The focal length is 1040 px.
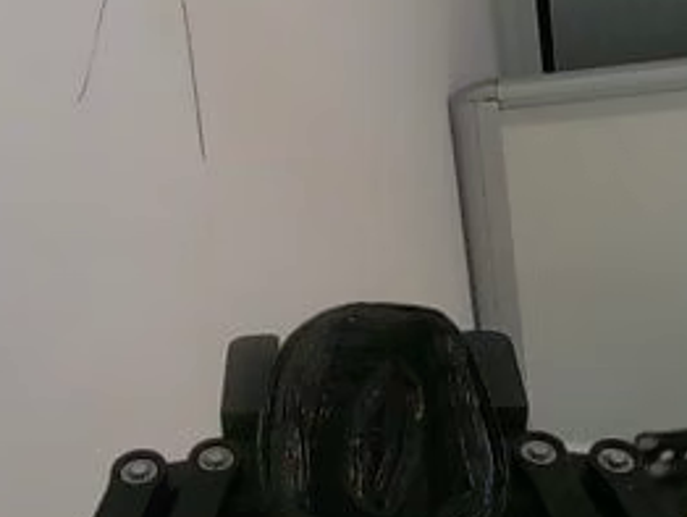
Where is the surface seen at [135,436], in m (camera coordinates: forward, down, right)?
(0.349, 0.060, -0.070)

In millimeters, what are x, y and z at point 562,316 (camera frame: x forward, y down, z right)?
(998, 56, 211)

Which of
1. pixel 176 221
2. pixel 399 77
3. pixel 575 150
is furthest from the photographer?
pixel 575 150

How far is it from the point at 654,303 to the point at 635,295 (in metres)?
0.02

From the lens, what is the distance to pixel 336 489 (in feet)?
0.49

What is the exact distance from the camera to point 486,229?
98.9 centimetres

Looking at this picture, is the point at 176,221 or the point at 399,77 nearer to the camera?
the point at 176,221

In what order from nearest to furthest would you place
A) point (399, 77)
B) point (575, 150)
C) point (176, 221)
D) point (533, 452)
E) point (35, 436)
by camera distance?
point (533, 452), point (35, 436), point (176, 221), point (399, 77), point (575, 150)

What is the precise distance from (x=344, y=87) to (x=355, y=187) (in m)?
0.06

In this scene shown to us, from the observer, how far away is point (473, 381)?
6.38 inches

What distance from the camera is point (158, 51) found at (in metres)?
0.36

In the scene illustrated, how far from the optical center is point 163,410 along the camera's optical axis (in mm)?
369

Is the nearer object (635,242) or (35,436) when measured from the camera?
(35,436)

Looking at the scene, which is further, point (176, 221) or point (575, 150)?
point (575, 150)

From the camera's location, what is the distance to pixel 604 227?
3.162ft

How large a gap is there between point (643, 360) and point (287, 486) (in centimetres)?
89.6

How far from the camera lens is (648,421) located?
1.01 meters

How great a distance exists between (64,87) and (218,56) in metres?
0.12

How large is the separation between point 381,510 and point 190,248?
0.26 m

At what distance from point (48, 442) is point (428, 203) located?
0.60 meters

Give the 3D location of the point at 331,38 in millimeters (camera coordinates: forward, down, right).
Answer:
(583, -124, -7)

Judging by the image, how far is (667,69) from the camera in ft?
3.00

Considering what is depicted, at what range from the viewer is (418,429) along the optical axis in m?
0.16
